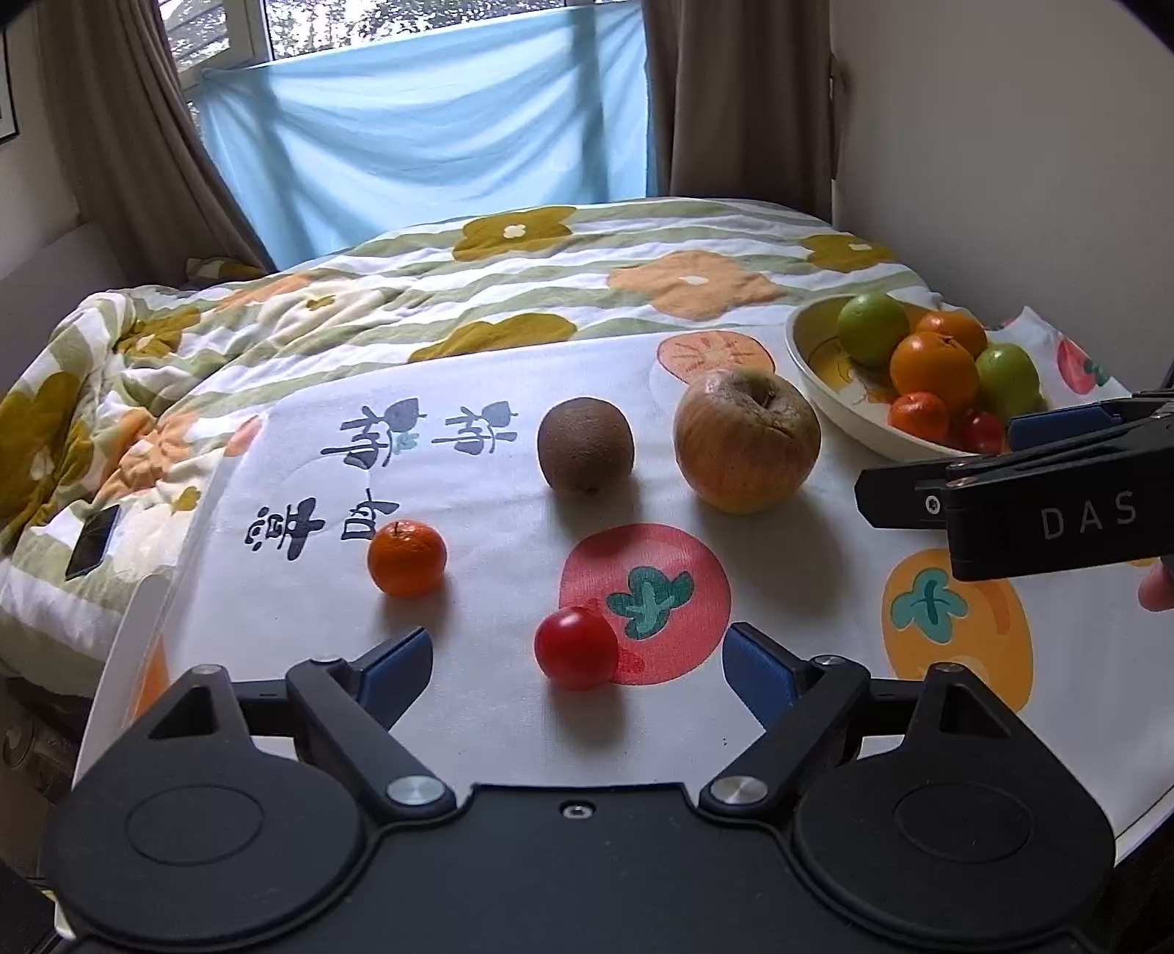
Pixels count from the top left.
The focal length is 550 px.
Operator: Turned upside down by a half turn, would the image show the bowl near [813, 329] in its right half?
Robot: No
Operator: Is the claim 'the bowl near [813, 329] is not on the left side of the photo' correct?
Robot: Yes
